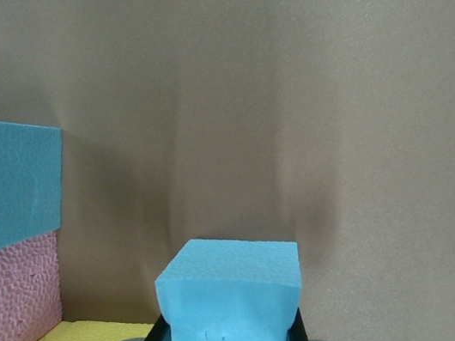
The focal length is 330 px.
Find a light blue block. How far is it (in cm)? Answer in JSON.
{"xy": [18, 156], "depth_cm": 15.9}
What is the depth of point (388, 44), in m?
0.163
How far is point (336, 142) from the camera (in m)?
0.173
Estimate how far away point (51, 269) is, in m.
0.196
